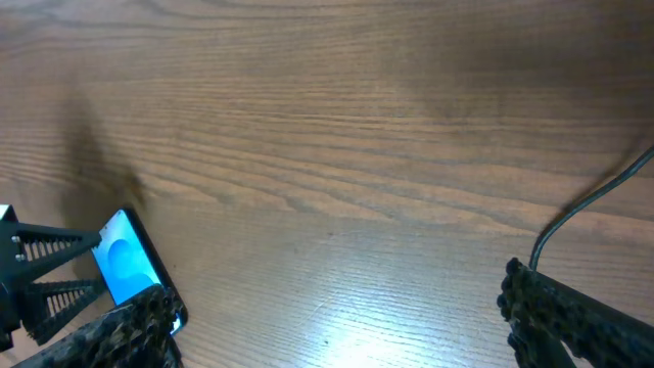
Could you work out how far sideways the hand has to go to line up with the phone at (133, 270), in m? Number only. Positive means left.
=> +0.21
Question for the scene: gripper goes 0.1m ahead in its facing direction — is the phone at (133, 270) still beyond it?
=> Yep
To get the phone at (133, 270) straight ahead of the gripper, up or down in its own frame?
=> down
